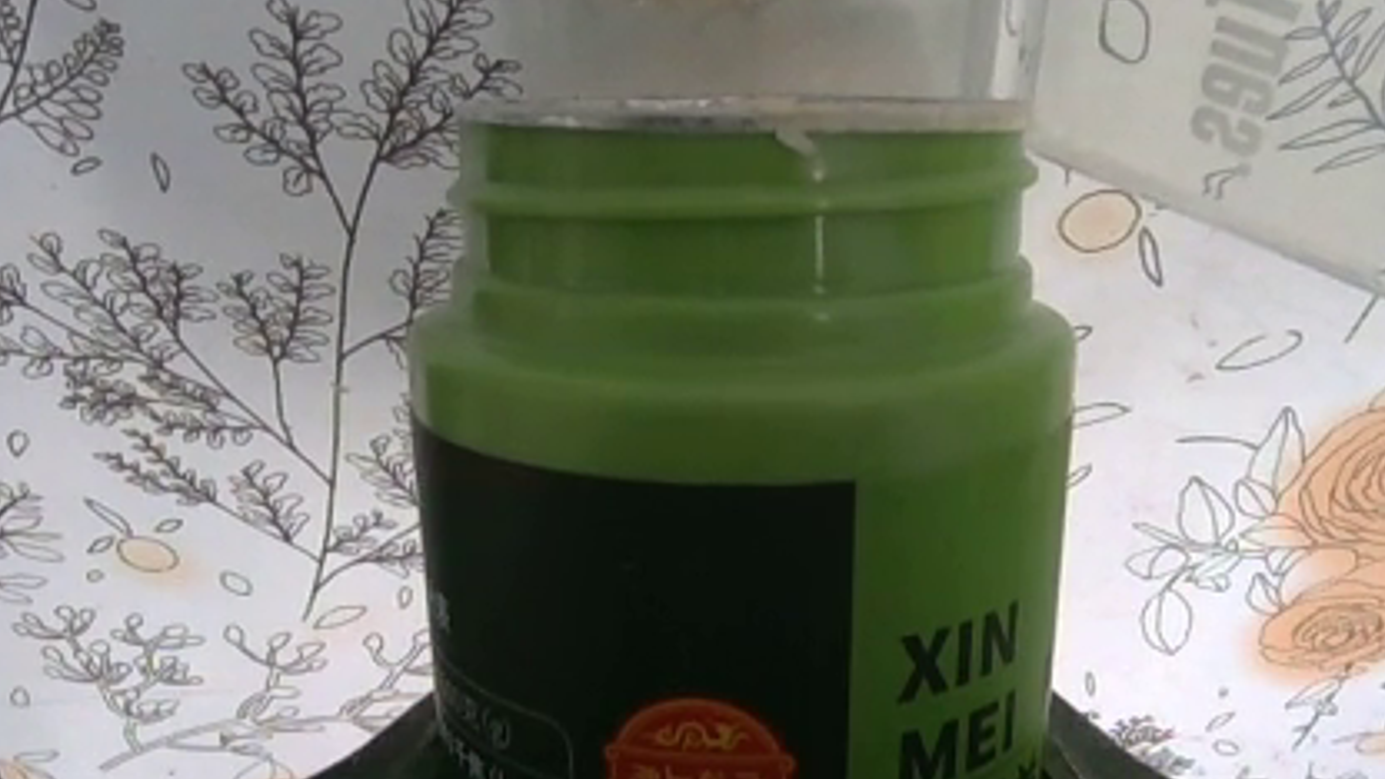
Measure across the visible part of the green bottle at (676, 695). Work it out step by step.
Real span ≈ 4.4 cm
Edges: (441, 695), (1047, 695)
Span in pixels = 1047 − 441 = 606 px
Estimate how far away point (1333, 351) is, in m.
0.17
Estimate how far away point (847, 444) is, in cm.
7.8
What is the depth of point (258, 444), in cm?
18.1
